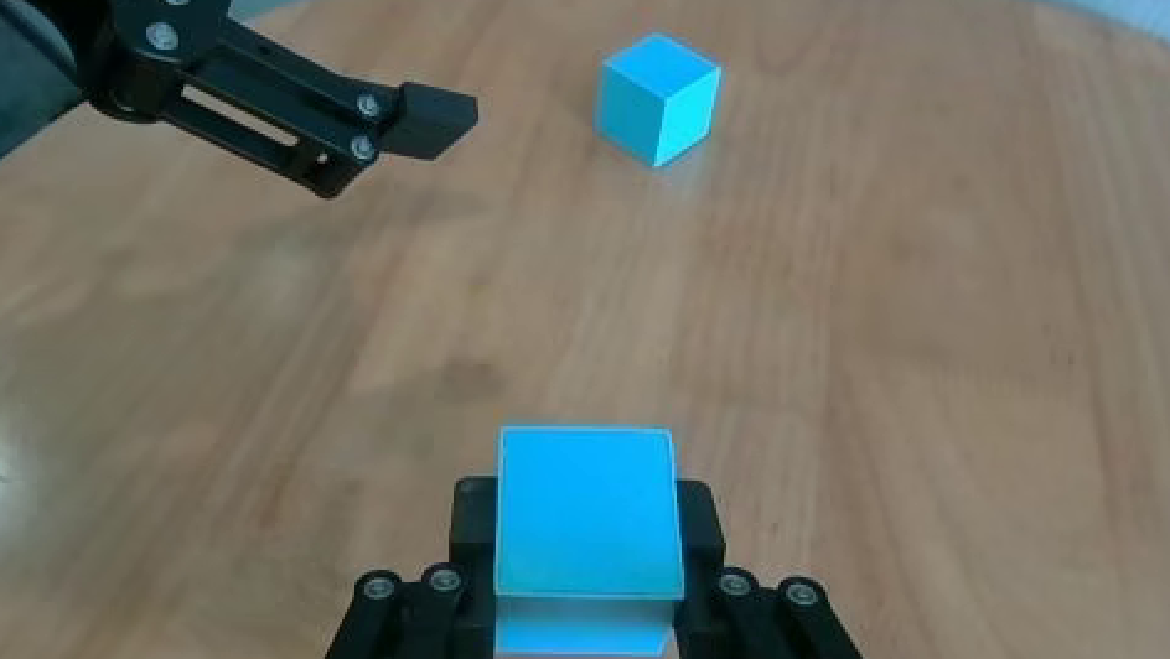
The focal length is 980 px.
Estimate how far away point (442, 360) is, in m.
0.28
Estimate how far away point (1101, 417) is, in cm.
27.9
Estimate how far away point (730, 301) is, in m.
0.31
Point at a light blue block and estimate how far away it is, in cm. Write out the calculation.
Pixel: (588, 573)
Edge pixels: (588, 427), (588, 652)
Size in pixels = 652 - 427 = 225 px
Actual size ≈ 3.7 cm
Distance from the camera = focal length * actual size / size in pixels = 980 * 3.7 / 225 = 16.1 cm
